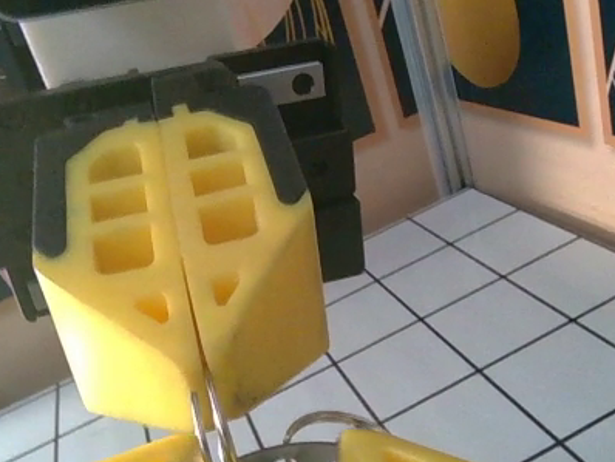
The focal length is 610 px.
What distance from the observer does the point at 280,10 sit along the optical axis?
75.0 centimetres

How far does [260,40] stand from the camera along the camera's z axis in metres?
0.754

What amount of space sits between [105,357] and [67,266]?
1.7 centimetres

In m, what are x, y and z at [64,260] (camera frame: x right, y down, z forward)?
(-0.042, 0.005, 0.101)

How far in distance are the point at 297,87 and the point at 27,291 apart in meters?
0.093

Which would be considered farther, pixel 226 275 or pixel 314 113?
pixel 314 113

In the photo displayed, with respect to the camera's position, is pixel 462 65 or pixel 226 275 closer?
pixel 226 275

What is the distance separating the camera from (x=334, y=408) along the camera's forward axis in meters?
0.561

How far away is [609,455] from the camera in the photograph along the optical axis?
441mm

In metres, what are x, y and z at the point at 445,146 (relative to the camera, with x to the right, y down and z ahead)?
(0.191, -0.118, 0.867)

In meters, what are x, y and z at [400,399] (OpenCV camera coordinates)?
(0.082, 0.149, 0.547)

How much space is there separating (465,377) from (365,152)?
1.282ft

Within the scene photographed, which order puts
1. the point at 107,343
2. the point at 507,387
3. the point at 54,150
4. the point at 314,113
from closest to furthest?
the point at 107,343 → the point at 54,150 → the point at 314,113 → the point at 507,387

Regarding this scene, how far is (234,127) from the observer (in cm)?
12.7

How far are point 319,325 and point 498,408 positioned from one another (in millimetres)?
440

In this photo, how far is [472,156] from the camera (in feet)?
2.847

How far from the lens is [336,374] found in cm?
60.2

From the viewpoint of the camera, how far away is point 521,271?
65.7 cm

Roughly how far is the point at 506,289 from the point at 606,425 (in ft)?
0.644

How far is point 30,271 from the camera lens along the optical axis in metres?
0.156

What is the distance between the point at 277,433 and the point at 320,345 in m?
0.470

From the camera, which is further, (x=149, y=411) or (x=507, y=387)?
(x=507, y=387)

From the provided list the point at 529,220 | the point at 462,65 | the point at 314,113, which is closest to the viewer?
the point at 314,113
